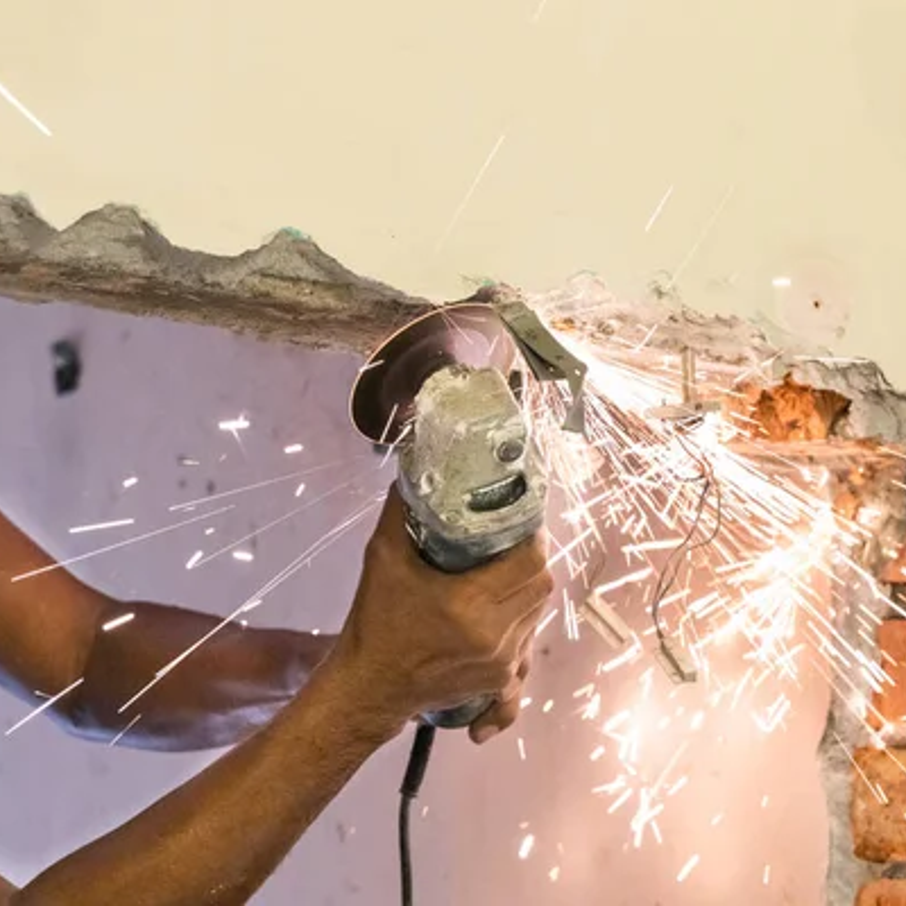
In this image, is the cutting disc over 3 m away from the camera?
No
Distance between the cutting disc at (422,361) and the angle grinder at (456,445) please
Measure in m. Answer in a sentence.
The cutting disc at (422,361) and the angle grinder at (456,445) are 0.20 m apart.
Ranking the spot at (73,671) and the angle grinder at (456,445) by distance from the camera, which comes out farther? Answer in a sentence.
Seen from the camera, of the spot at (73,671) and the angle grinder at (456,445) the further one is the spot at (73,671).
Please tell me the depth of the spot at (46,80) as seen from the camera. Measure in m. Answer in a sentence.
The depth at the spot at (46,80) is 1.18 m.
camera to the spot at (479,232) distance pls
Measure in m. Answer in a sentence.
From the look of it, the spot at (479,232) is 1.28 m from the camera.
